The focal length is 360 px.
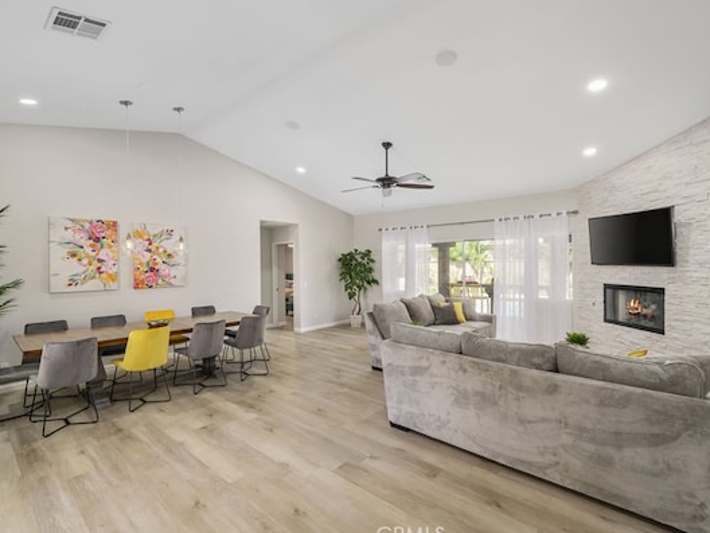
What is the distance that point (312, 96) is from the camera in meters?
4.35

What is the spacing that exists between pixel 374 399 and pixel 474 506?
6.07ft

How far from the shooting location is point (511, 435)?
2589 mm

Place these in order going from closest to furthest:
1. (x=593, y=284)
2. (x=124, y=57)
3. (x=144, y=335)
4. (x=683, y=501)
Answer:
(x=683, y=501) < (x=124, y=57) < (x=144, y=335) < (x=593, y=284)

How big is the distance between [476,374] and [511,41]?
281cm

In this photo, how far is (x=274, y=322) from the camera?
892 cm

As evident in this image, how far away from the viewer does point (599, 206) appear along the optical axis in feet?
18.3

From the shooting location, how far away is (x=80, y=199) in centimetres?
497

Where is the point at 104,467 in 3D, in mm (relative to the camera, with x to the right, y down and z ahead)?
(-1887, 1509, 2740)

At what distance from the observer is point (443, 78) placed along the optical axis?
3709 mm

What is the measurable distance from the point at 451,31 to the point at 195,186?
470 cm

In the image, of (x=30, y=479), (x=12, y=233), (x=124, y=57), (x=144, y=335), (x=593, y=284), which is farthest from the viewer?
(x=593, y=284)

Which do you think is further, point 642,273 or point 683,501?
point 642,273

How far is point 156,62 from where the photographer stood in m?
3.38

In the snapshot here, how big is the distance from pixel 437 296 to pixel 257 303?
3.41 m

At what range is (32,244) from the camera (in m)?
4.62

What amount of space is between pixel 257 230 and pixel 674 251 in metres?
6.24

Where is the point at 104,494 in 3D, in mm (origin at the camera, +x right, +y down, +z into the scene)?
(-1668, 1513, 2426)

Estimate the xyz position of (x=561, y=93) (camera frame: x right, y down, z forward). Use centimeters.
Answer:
(209, -175, 367)

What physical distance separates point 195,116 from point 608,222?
5.99 metres

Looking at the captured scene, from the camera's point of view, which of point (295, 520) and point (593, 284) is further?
point (593, 284)

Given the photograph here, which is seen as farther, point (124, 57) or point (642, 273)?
point (642, 273)

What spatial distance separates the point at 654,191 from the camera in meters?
4.51
